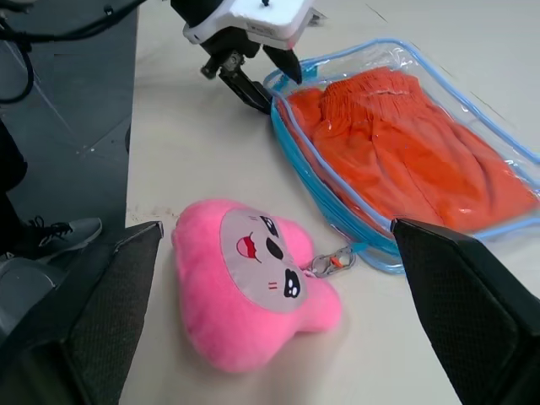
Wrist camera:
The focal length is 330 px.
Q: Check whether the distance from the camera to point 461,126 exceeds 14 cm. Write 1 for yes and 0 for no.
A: 1
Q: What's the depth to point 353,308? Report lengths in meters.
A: ~0.200 m
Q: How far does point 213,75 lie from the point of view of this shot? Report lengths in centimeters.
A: ~28.4 cm
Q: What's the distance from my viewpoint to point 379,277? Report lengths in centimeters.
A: ~21.3 cm
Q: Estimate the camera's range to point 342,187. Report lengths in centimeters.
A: ~23.0 cm
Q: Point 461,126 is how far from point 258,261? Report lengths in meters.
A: ~0.241 m
